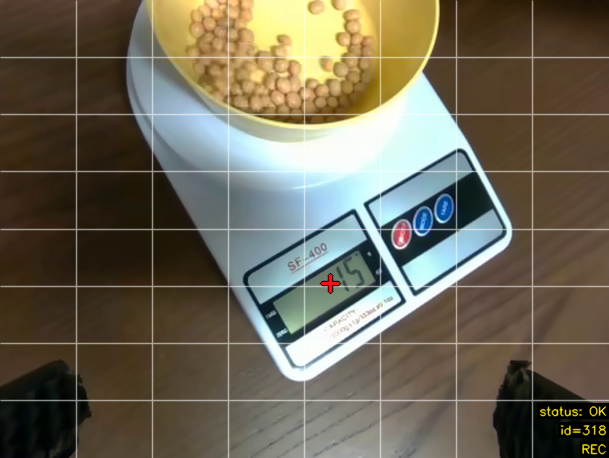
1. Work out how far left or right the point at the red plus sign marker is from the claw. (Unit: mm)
Right 19 mm.
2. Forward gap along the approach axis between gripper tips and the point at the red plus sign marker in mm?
116 mm.
